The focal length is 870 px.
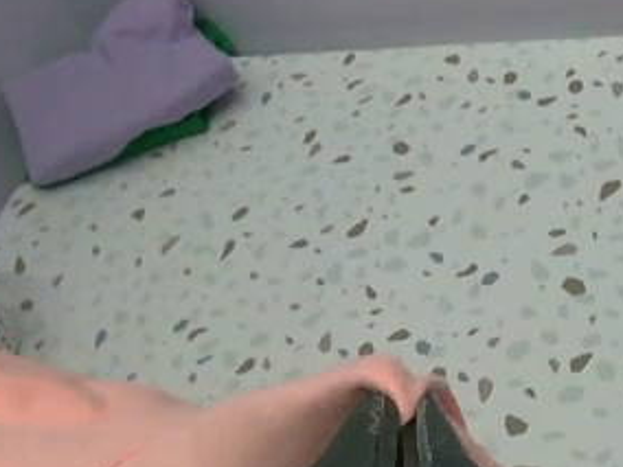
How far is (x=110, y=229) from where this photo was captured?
3.122 ft

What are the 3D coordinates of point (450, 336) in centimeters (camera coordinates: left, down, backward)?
(-11.2, 8.3, -68.3)

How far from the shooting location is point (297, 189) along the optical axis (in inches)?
34.31

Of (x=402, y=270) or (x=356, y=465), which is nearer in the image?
(x=356, y=465)

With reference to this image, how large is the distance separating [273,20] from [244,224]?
0.982ft

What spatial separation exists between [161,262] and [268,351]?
189mm

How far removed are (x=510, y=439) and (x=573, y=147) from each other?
0.944 feet

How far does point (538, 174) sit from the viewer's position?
2.477 feet

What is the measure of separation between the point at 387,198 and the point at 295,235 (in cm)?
9.5

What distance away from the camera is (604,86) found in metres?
0.792

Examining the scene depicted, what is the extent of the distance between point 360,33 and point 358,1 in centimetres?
4.7

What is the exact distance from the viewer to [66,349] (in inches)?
33.80

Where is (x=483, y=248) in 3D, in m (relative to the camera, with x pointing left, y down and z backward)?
(-0.147, 0.014, -0.727)

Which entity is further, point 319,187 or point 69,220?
point 69,220

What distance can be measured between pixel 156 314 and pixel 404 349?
264mm

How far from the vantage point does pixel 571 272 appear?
674mm

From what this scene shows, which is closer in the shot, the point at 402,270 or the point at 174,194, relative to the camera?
the point at 402,270

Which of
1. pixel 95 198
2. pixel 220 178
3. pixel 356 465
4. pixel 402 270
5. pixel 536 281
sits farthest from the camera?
pixel 95 198

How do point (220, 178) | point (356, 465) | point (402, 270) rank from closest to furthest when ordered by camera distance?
point (356, 465), point (402, 270), point (220, 178)

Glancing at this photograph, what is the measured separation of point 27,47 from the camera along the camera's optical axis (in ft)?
3.734

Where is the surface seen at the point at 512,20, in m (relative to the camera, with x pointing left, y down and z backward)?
(-0.210, -0.221, -0.900)

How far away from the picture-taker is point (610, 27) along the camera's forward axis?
0.854 metres

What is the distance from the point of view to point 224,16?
107.5 cm
